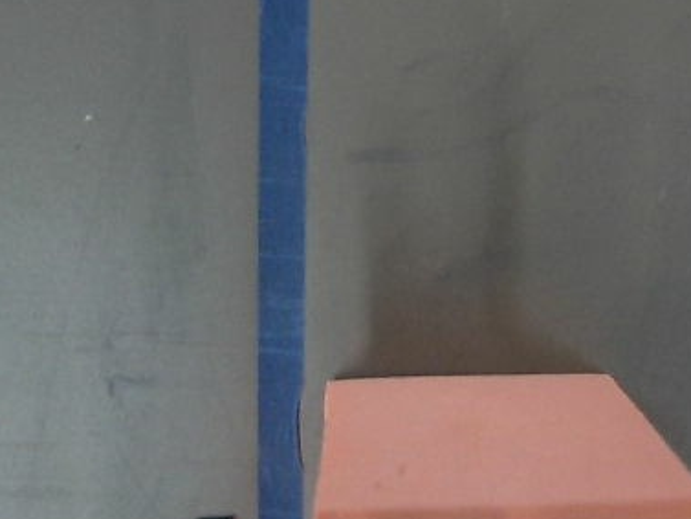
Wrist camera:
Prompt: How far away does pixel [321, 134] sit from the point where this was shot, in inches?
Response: 7.1 inches

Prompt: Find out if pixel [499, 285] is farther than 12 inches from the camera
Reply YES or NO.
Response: NO

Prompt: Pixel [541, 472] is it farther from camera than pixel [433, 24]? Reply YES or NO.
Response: NO

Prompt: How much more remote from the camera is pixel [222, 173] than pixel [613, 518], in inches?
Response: 2.2 inches

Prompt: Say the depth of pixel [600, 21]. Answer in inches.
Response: 6.7 inches

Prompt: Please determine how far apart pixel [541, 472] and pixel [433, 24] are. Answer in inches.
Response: 3.6 inches

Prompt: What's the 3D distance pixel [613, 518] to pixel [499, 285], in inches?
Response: 2.5 inches

